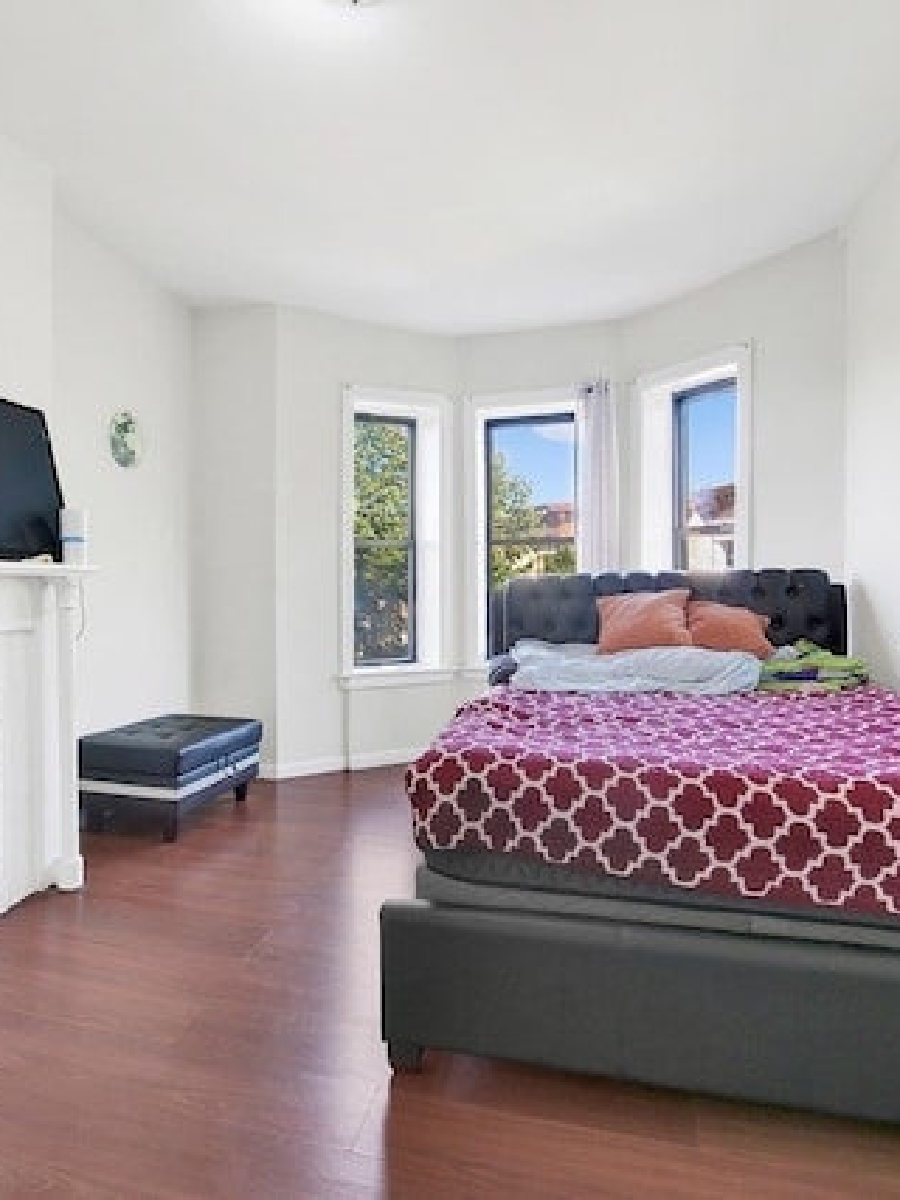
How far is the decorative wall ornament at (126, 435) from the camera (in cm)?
397.9
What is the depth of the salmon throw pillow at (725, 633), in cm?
348.4
